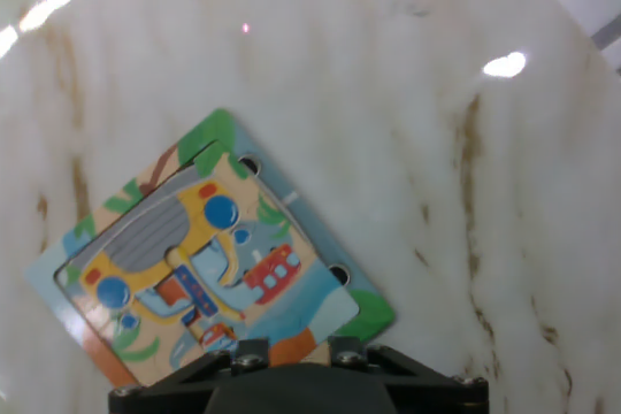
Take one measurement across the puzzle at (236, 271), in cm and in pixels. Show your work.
Real span ~ 14.4 cm
Edge pixels: (108, 377), (309, 211)
Apparent span = sqrt((309 - 108)**2 + (377 - 211)**2) = 261 px
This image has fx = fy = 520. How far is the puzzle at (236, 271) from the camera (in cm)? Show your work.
Depth = focal length * real span / apparent span = 520 * 14.4 / 261 = 28.7 cm
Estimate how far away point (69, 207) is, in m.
0.288
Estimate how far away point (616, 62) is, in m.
0.268
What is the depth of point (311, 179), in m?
0.278
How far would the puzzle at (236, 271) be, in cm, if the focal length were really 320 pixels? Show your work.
Depth = focal length * real span / apparent span = 320 * 14.4 / 261 = 17.7 cm
